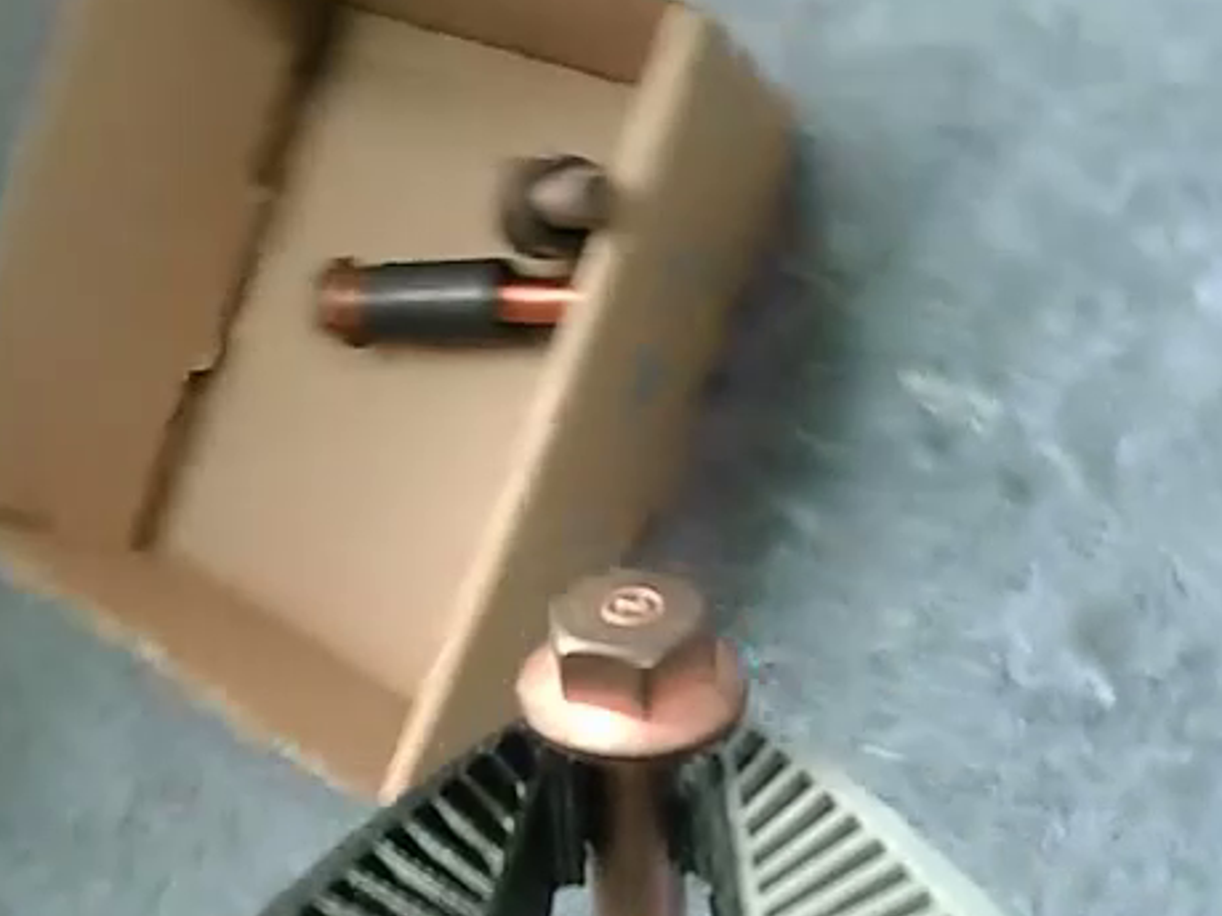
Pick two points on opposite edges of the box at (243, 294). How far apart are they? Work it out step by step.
Real size ~ 16.1 cm
Edge pixels: (4, 206), (681, 456)
Size in pixels = sqrt((681 - 4)**2 + (456 - 206)**2) = 722 px
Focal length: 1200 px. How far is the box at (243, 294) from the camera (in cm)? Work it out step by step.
Distance from the camera = focal length * real size / size in pixels = 1200 * 16.1 / 722 = 26.8 cm
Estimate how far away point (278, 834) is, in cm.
29.5
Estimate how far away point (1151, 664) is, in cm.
21.4
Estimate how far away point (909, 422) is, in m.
0.23
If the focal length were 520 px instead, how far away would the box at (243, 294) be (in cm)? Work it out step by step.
Distance from the camera = focal length * real size / size in pixels = 520 * 16.1 / 722 = 11.6 cm
